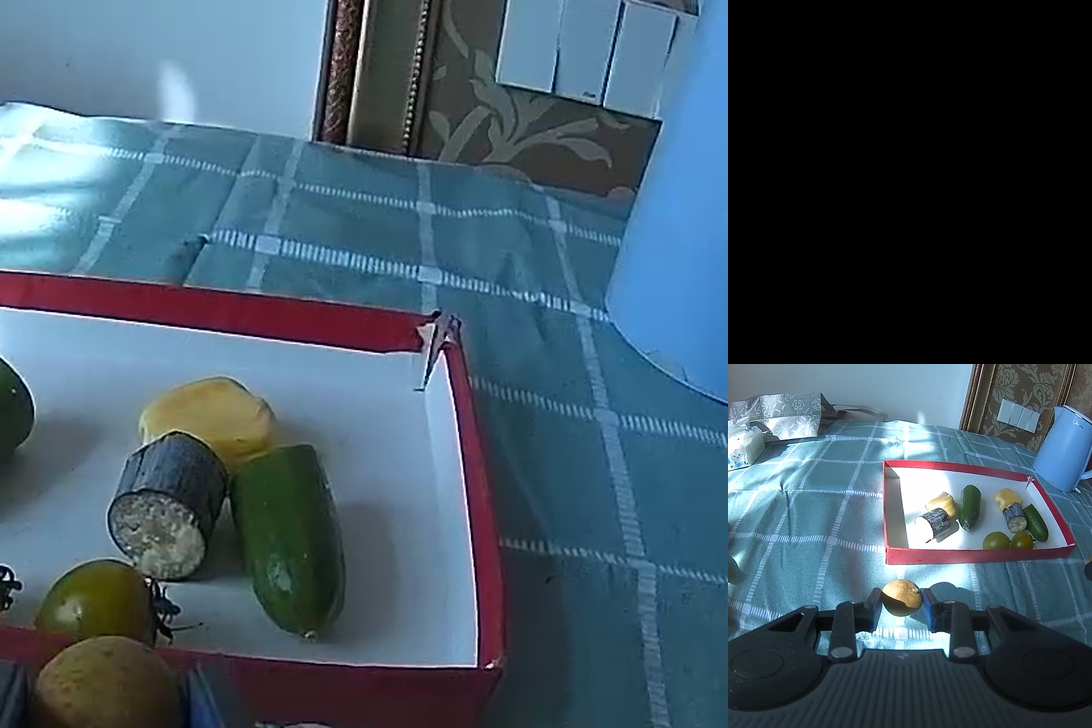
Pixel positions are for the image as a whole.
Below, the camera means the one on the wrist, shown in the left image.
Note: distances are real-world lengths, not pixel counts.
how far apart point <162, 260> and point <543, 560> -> 10.0 inches.
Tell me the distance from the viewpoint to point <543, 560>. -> 14.3 inches.
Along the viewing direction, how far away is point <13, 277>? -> 15.7 inches.
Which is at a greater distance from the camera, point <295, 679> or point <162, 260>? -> Point <162, 260>.
